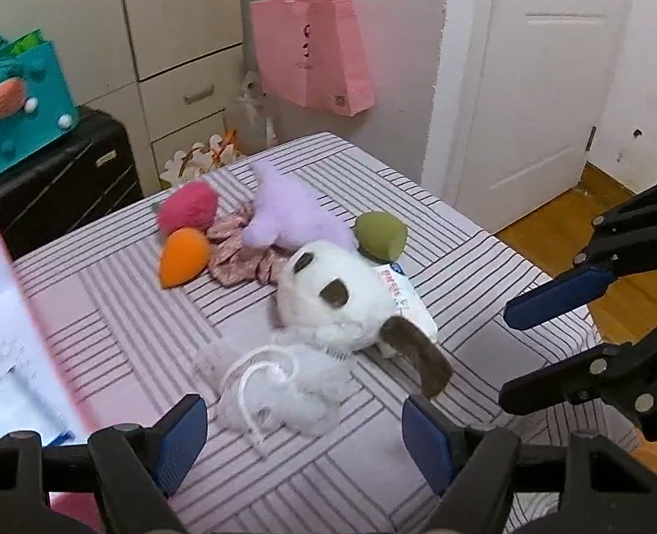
<question>Verify: pixel (136, 363) has smaller depth from the camera than pixel (80, 219).
Options: Yes | No</question>
<answer>Yes</answer>
<question>Verify: pixel (122, 411) has smaller depth from the camera than pixel (578, 147).
Options: No | Yes</question>
<answer>Yes</answer>
<question>Verify: pixel (328, 484) has smaller depth from the camera than pixel (198, 34).
Options: No | Yes</question>
<answer>Yes</answer>
<question>Find the distance between pixel (392, 440) and the camera.
Options: 11.8 inches | 6.6 inches | 20.9 inches | 37.2 inches</question>
<answer>11.8 inches</answer>
<question>Kindly provide the distance between pixel (392, 440) and pixel (578, 147).
Options: 15.9 inches | 61.7 inches | 31.3 inches | 121.4 inches</question>
<answer>61.7 inches</answer>
<question>How distant is pixel (328, 484) from pixel (122, 411)?
Options: 6.0 inches | 3.8 inches</question>
<answer>6.0 inches</answer>
